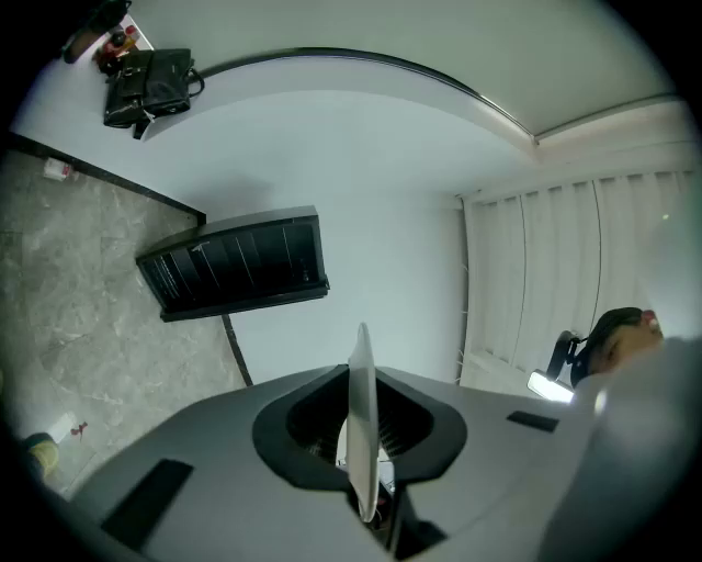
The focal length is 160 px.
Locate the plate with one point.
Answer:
[361, 422]

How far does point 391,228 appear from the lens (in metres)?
1.561

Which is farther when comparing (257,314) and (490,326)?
(490,326)

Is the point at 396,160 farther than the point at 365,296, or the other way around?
the point at 365,296

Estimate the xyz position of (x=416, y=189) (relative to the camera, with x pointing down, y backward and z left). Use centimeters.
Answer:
(-87.9, -142.1, -59.5)

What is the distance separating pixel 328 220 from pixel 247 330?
130.3 centimetres

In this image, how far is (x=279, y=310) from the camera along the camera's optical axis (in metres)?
1.437

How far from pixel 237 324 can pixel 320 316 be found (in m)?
0.824

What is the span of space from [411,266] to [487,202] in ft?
3.882

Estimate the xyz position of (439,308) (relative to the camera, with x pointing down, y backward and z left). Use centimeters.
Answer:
(33.1, -179.0, -98.9)

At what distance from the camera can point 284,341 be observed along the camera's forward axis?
1.476 meters

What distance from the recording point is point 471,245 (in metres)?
1.679

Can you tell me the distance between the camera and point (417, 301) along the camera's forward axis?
1715 millimetres

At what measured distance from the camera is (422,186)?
134.6 cm

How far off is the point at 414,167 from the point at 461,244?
1224 millimetres

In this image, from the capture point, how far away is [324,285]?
2.810ft

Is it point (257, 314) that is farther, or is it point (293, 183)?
point (257, 314)

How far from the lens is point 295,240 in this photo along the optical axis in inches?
35.57
